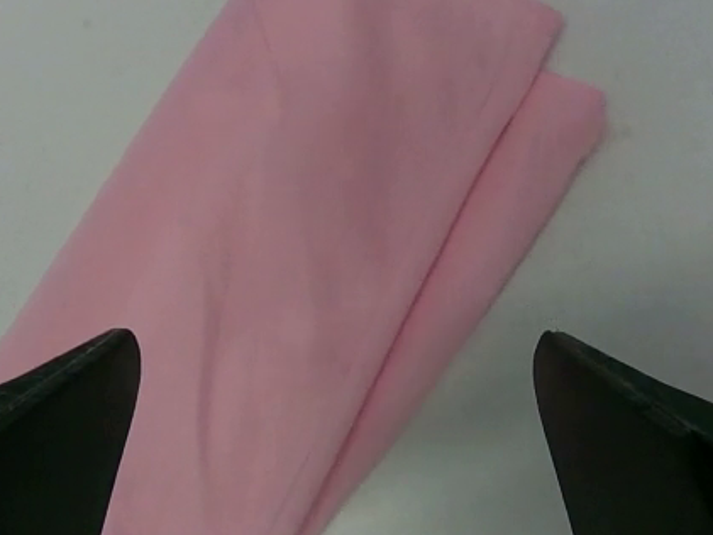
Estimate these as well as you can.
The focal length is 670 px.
Operator: From where this photo was taken, how far away is the point at [454, 483]? Tell me briefly.
Robot: Maybe 0.271 meters.
Operator: From where this photo was taken, how far away is the point at [109, 474]? Tell me briefly.
Robot: Maybe 0.130 meters.
Operator: From where this photo was taken, how far away is the point at [422, 329]? Tell me briefly.
Robot: Maybe 0.281 meters.
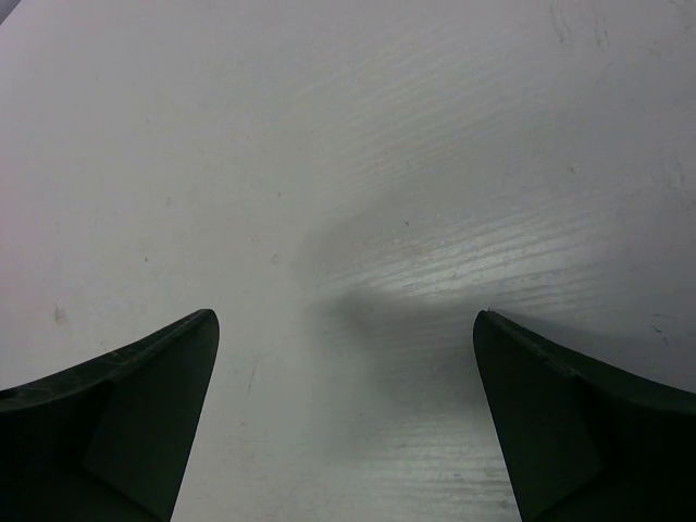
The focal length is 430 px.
Operator: From where this photo was taken, how far away is the point at [340, 445]? Tell me briefly.
Robot: Maybe 0.177 meters.
Operator: From where this photo was taken, how far away is the point at [203, 388]? Tell me briefly.
Robot: Maybe 0.137 meters.
Operator: From where this photo was taken, how far away is the point at [517, 231]? Tell me briefly.
Robot: Maybe 0.142 meters.
